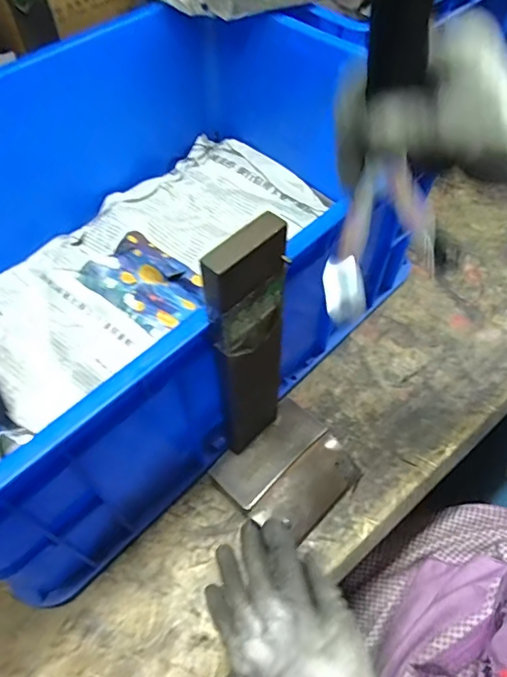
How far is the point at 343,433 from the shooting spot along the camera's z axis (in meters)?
0.463

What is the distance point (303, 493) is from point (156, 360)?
201 mm

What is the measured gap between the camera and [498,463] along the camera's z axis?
48.55 inches

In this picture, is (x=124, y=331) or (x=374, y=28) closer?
(x=374, y=28)

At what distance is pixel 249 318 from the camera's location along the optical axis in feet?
0.916

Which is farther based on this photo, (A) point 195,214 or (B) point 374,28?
(A) point 195,214

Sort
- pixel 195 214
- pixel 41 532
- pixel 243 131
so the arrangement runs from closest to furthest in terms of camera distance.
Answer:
pixel 41 532 → pixel 195 214 → pixel 243 131

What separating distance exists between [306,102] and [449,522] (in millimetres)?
503

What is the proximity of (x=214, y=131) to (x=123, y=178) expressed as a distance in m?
0.138

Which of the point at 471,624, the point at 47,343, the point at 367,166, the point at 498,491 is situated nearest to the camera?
the point at 367,166

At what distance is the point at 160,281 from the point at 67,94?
0.829ft

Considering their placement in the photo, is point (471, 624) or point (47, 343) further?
point (47, 343)

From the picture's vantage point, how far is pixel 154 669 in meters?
0.363

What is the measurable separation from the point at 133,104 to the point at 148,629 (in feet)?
1.839

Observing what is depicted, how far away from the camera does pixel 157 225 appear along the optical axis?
21.98 inches

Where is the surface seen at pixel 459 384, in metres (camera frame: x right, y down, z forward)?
(0.204, 0.045, 0.491)

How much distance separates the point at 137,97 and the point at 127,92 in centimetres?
1.3

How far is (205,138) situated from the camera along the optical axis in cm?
66.2

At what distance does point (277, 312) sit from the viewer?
30.3 centimetres

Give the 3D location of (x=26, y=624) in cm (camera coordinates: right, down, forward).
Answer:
(-17.5, 22.0, 38.1)

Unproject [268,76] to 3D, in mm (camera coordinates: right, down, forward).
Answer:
(17, -296, 560)

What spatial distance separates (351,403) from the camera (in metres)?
0.483

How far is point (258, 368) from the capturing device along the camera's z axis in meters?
0.341
